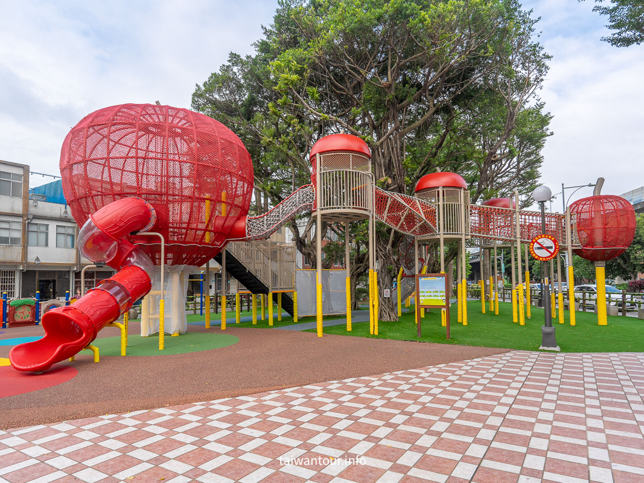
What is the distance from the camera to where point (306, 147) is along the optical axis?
18.7 m

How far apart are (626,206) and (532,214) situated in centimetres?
333

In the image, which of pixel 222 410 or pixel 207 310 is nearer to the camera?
pixel 222 410

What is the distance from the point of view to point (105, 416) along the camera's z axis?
16.9ft

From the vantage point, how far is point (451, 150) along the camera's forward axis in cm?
2007

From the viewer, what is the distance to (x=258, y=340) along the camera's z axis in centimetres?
1190

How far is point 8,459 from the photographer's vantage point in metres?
3.87

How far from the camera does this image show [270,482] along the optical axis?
3375 mm

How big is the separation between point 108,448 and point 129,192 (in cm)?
795

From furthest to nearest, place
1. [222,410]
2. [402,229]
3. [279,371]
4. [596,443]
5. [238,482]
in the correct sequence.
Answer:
1. [402,229]
2. [279,371]
3. [222,410]
4. [596,443]
5. [238,482]

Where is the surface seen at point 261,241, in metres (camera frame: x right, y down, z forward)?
(-2.46, -0.01, 16.22)

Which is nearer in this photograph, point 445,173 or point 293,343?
point 293,343

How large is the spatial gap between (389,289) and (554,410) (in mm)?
11916

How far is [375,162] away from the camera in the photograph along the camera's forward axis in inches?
710

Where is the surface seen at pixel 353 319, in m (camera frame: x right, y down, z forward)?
(1.42, 3.48, 17.94)

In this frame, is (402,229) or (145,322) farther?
(402,229)

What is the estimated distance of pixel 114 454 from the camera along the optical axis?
397 centimetres

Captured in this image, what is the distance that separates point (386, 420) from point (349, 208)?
863 centimetres

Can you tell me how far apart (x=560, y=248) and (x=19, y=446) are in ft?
59.9

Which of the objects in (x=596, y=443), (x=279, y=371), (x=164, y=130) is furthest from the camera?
(x=164, y=130)

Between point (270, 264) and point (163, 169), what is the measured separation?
615cm

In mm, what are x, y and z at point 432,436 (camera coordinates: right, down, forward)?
(1207, 2128, 4402)

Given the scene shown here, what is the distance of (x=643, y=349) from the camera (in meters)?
9.78
